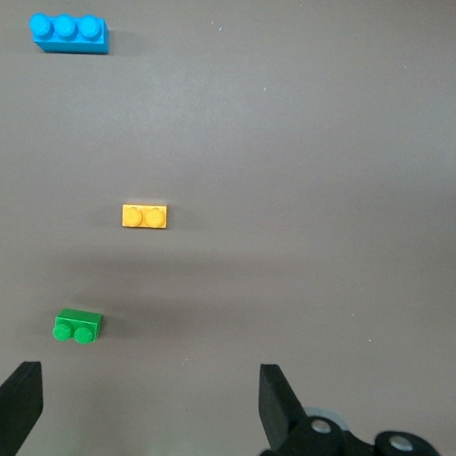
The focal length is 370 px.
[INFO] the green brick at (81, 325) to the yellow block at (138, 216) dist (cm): 18.2
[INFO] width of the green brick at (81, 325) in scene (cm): 6.2
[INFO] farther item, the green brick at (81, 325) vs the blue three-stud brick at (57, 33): green brick
